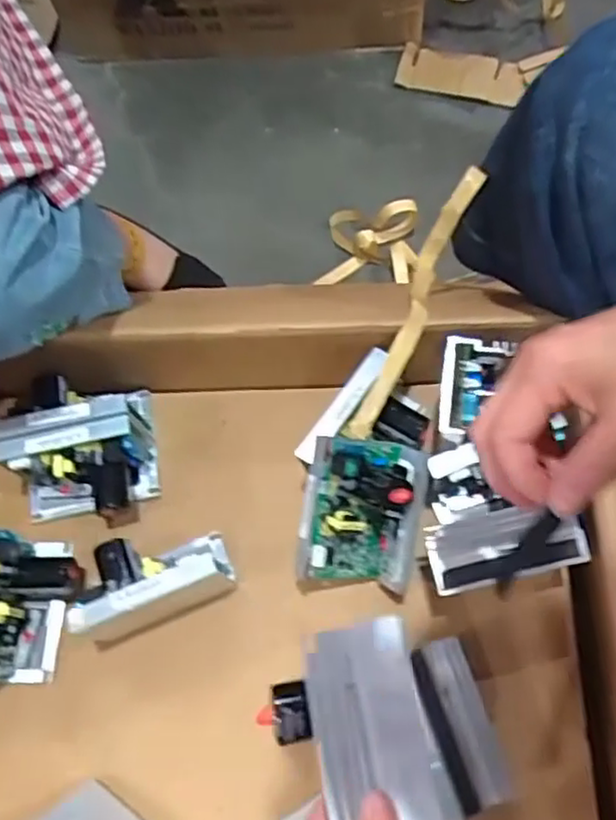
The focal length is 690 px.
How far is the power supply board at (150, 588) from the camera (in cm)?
54.7
